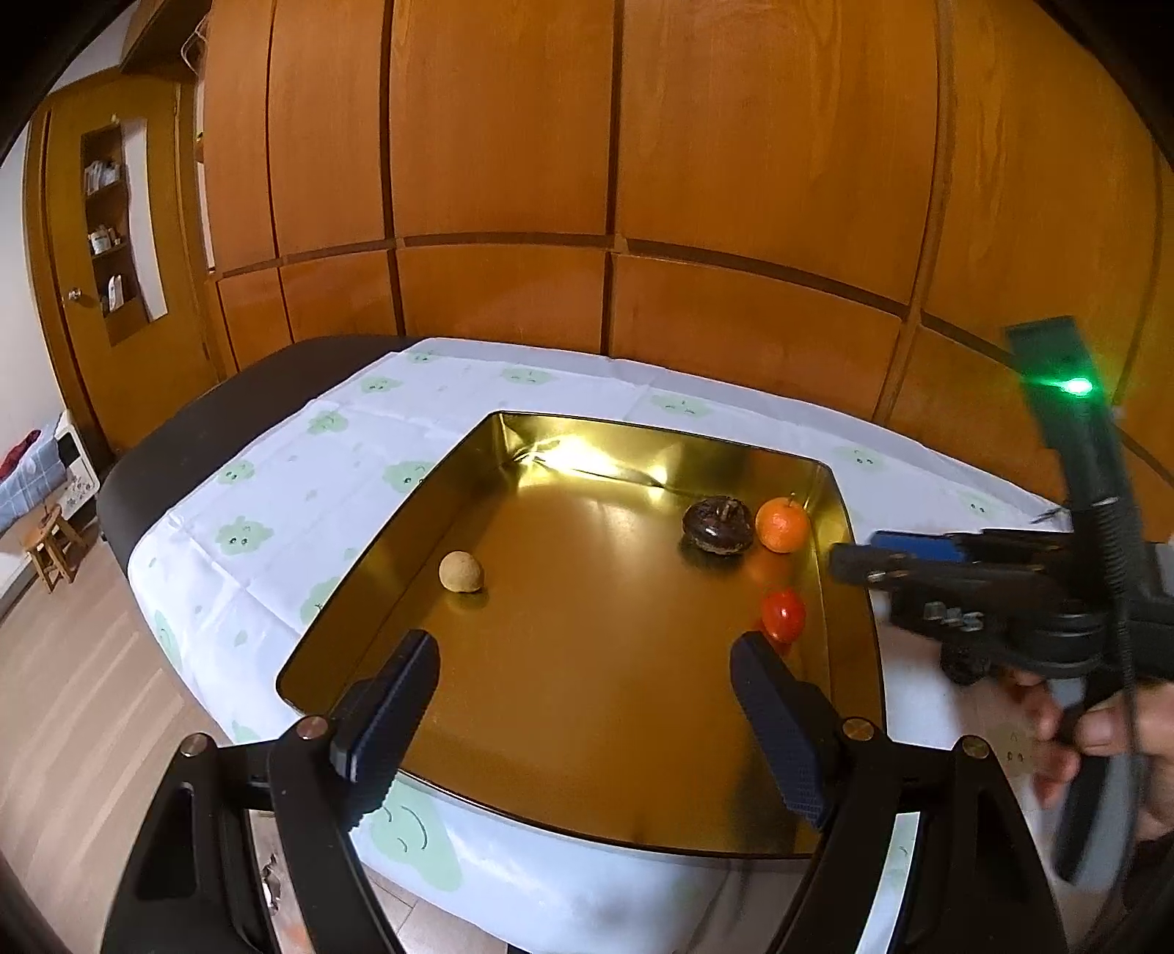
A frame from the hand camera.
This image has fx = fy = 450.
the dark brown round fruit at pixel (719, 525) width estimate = 49 mm
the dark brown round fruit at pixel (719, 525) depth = 288 mm
